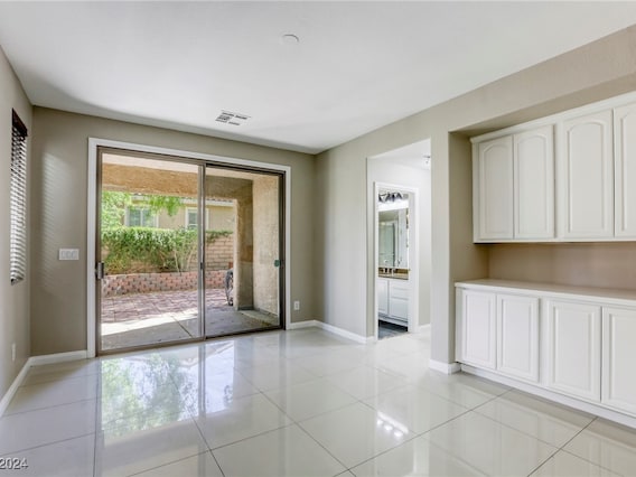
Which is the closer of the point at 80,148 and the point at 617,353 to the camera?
the point at 617,353

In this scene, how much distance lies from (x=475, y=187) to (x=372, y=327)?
2.17 metres

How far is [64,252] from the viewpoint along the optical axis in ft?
12.3

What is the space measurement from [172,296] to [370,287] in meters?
2.55

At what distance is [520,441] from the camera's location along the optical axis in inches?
87.1

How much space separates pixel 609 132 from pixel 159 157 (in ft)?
14.9

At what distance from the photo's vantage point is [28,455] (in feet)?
6.90

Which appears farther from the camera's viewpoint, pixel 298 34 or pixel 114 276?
pixel 114 276

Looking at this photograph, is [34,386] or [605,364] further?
[34,386]

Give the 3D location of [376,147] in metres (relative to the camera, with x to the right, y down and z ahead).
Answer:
(0.74, -1.14, 4.27)

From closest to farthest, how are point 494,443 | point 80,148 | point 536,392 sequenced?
1. point 494,443
2. point 536,392
3. point 80,148

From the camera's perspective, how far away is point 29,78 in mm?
3009

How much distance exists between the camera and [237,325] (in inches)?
192

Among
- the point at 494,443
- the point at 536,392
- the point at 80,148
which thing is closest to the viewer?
the point at 494,443

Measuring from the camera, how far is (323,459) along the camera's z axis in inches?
80.6

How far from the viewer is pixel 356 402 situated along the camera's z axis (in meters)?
2.79

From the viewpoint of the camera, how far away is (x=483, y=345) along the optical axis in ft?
10.5

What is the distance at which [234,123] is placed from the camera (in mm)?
4096

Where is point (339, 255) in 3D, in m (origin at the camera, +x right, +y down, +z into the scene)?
(0.32, 0.25, 4.94)

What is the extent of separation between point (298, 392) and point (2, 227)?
2.68 metres

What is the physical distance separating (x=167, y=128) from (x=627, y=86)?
4.47 m

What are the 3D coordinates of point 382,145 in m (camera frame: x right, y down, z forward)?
(0.79, -1.14, 4.18)

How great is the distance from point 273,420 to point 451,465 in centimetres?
121
